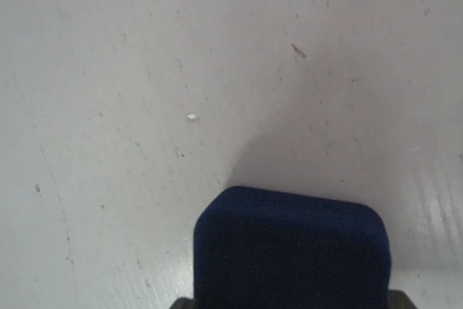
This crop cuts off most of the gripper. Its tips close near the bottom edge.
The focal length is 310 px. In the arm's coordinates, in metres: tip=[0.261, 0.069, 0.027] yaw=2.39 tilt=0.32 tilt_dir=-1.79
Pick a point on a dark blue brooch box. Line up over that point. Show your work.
Dark blue brooch box: pixel (291, 284)
Going straight down, the gripper lands at: (285, 306)
Gap right in the image ≈ 0.002 m
Gap up in the image ≈ 0.010 m
Image right, in the arm's axes = (cos(yaw), sin(yaw)) = (cos(2.39), sin(2.39)) = (-0.731, 0.683)
Image up, in the arm's axes = (-sin(yaw), cos(yaw)) = (-0.683, -0.731)
Move = gap right * image right + gap up * image up = 0.002 * (-0.731, 0.683) + 0.010 * (-0.683, -0.731) = (-0.008, -0.006) m
Target = tip + move = (0.261, 0.069) + (-0.008, -0.006) = (0.253, 0.063) m
Length of the move = sqrt((-0.008)^2 + (-0.006)^2) = 0.010 m
Lined up already (within 0.02 m)? 0.010 < 0.02, so yes
